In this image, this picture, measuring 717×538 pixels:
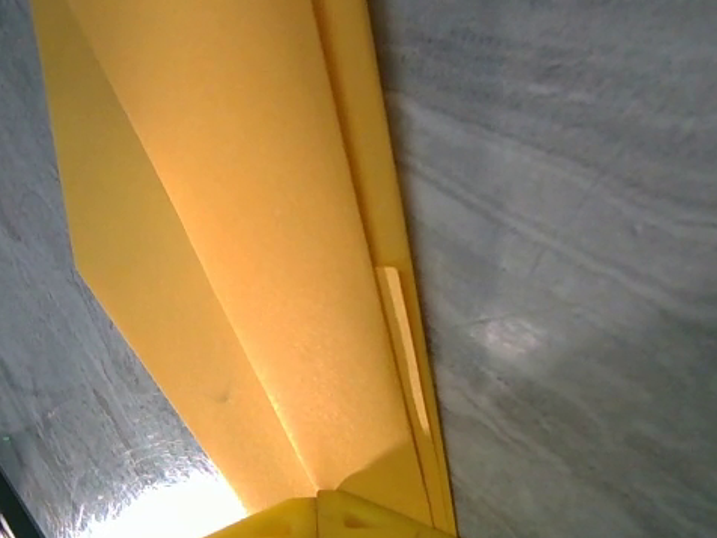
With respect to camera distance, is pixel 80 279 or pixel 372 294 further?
pixel 80 279

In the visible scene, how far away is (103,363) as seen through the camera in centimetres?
15.5

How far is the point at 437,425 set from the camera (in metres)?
0.073

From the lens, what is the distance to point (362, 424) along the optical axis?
8.0 centimetres

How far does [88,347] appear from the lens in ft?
0.524

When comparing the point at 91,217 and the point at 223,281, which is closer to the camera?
the point at 223,281

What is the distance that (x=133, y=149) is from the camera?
111mm

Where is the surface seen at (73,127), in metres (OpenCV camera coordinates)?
(-0.064, -0.032, 0.129)

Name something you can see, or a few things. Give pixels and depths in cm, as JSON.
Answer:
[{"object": "thin orange paper sheet", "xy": [235, 241], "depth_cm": 9.1}]

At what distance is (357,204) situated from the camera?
71 mm

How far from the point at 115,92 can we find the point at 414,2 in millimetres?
74

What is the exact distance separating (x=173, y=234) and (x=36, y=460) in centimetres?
19.5

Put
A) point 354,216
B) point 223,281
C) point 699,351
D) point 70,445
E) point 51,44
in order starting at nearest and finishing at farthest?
point 699,351 < point 354,216 < point 223,281 < point 51,44 < point 70,445

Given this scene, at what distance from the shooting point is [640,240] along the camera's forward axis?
52mm

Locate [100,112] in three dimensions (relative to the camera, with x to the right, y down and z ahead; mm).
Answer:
(-54, -32, 119)

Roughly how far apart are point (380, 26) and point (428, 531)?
0.203 ft

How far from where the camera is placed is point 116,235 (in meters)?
0.126

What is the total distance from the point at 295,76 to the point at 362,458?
0.170ft
